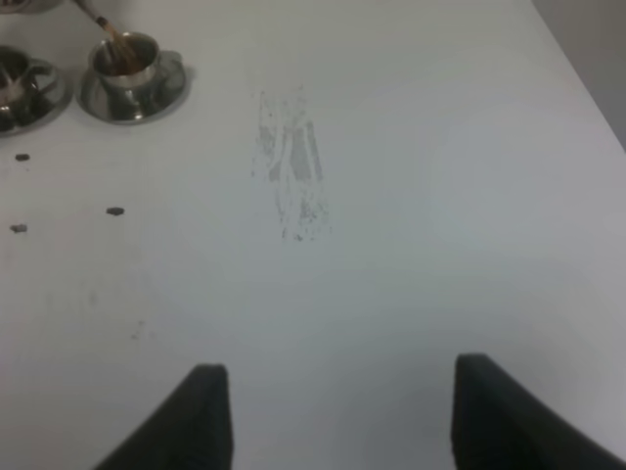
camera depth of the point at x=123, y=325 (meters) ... 0.389
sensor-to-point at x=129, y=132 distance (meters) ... 0.495
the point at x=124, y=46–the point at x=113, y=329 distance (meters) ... 0.249
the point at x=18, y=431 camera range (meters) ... 0.350
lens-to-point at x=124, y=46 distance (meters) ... 0.503
